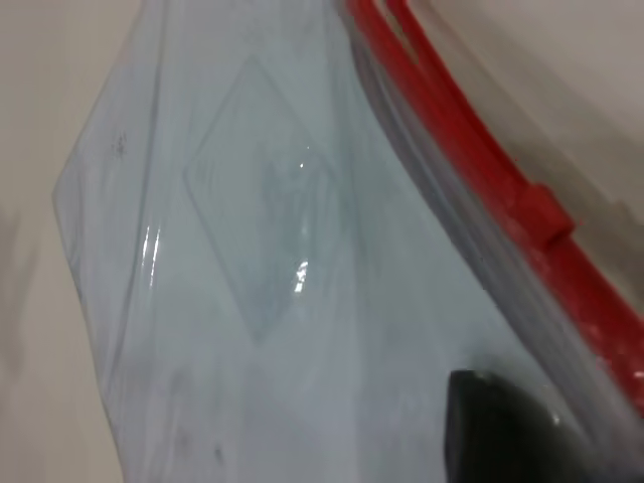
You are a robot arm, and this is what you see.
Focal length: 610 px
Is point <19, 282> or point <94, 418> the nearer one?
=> Point <94, 418>
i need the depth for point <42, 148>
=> 398mm
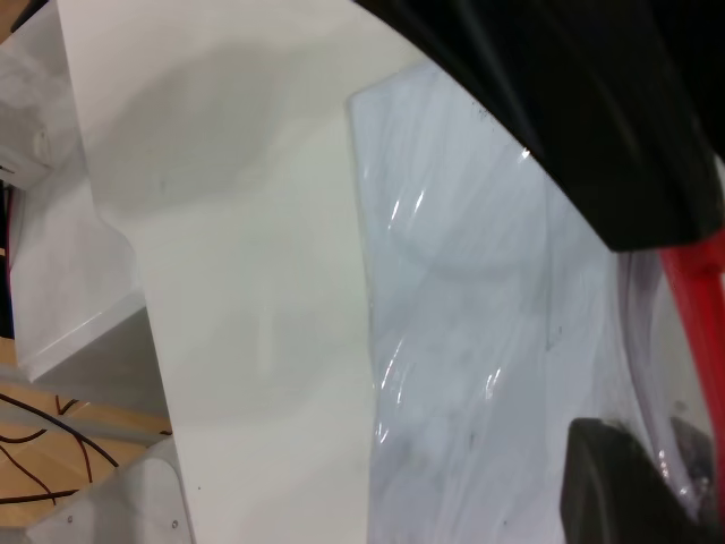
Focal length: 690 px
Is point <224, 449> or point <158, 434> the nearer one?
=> Point <224, 449>
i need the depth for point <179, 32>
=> 502mm
